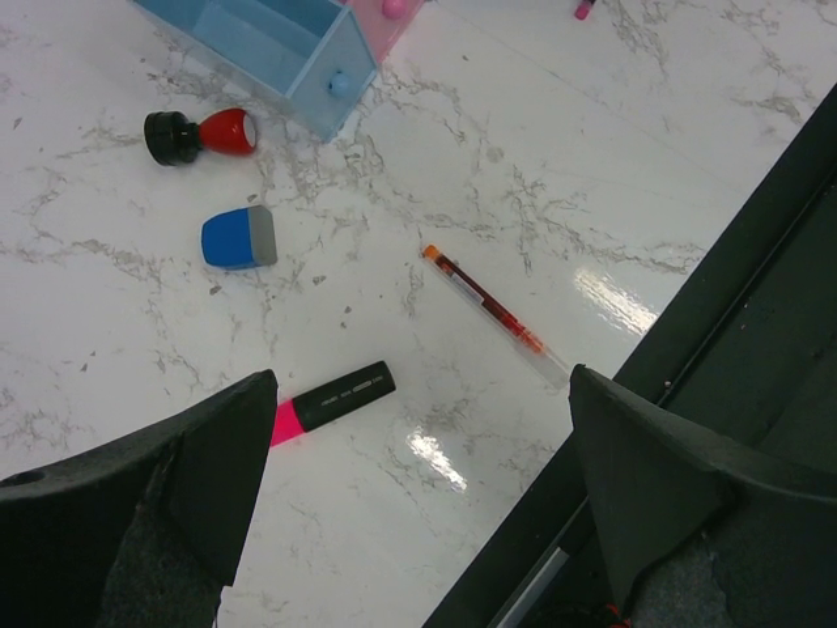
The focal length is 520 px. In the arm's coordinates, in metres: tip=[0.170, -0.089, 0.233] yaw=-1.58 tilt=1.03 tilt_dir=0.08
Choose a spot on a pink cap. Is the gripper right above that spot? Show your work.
Pink cap: pixel (285, 425)
Going straight down, the gripper lands at: (471, 387)
Error right in the image ≈ -0.133 m
Error up in the image ≈ -0.026 m
Image right, in the arm's axes = (cos(yaw), sin(yaw)) = (cos(-1.58), sin(-1.58)) = (-0.009, -1.000)
Image up, in the arm's axes = (-sin(yaw), cos(yaw)) = (1.000, -0.009)
Move = error right × image right + error up × image up = -0.133 × (-0.009, -1.000) + (-0.026) × (1.000, -0.009) = (-0.025, 0.133) m
Target = tip + move = (0.170, -0.089) + (-0.025, 0.133) = (0.145, 0.044) m
Distance to move = √((-0.025)² + 0.133²) = 0.135 m
Lined up (within 0.02 m)? 0.135 ≥ 0.02, so no
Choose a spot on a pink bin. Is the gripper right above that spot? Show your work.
Pink bin: pixel (385, 18)
Going straight down, the gripper lands at: (471, 387)
Error right in the image ≈ -0.056 m
Error up in the image ≈ 0.273 m
Image right, in the arm's axes = (cos(yaw), sin(yaw)) = (cos(-1.58), sin(-1.58)) = (-0.009, -1.000)
Image up, in the arm's axes = (-sin(yaw), cos(yaw)) = (1.000, -0.009)
Move = error right × image right + error up × image up = -0.056 × (-0.009, -1.000) + 0.273 × (1.000, -0.009) = (0.274, 0.054) m
Target = tip + move = (0.170, -0.089) + (0.274, 0.054) = (0.444, -0.035) m
Distance to move = √(0.274² + 0.054²) = 0.279 m
Lined up (within 0.02 m)? 0.279 ≥ 0.02, so no
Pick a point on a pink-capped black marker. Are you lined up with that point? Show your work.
Pink-capped black marker: pixel (338, 398)
Going straight down, the gripper lands at: (471, 387)
Error right in the image ≈ -0.094 m
Error up in the image ≈ -0.007 m
Image right, in the arm's axes = (cos(yaw), sin(yaw)) = (cos(-1.58), sin(-1.58)) = (-0.009, -1.000)
Image up, in the arm's axes = (-sin(yaw), cos(yaw)) = (1.000, -0.009)
Move = error right × image right + error up × image up = -0.094 × (-0.009, -1.000) + (-0.007) × (1.000, -0.009) = (-0.006, 0.094) m
Target = tip + move = (0.170, -0.089) + (-0.006, 0.094) = (0.164, 0.005) m
Distance to move = √((-0.006)² + 0.094²) = 0.094 m
Lined up (within 0.02 m)? 0.094 ≥ 0.02, so no
